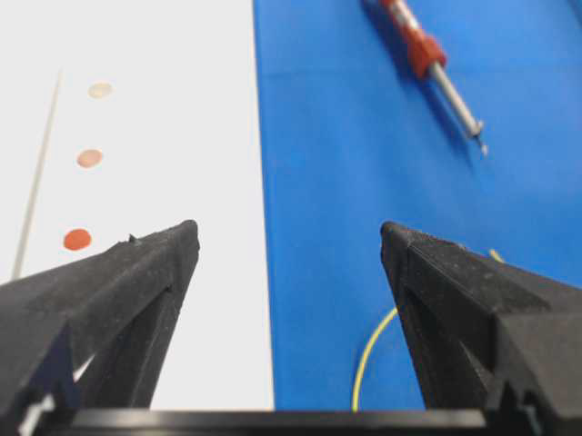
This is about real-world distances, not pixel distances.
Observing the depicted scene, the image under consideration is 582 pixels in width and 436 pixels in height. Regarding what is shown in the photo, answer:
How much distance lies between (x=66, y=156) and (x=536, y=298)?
350 mm

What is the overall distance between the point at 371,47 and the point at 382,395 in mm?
289

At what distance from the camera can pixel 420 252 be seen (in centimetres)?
12.0

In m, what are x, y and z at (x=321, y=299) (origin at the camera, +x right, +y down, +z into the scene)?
(0.025, 0.052, 0.354)

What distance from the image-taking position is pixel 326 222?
38.6 centimetres

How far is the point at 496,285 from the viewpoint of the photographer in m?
0.094

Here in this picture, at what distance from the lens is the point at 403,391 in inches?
12.74

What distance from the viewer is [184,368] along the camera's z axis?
31.8 centimetres

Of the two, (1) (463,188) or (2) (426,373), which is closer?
(2) (426,373)

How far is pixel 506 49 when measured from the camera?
485mm

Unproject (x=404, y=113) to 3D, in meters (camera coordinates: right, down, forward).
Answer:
(0.094, -0.076, 0.439)

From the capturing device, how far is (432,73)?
0.444m

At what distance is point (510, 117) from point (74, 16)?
0.362 m

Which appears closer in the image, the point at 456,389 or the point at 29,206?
the point at 456,389

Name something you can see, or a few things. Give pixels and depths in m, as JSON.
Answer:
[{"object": "soldering iron", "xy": [436, 74], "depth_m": 0.440}]

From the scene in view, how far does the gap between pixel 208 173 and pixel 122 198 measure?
0.060 metres

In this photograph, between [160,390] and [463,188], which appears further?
[463,188]

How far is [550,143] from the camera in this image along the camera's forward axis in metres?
0.430
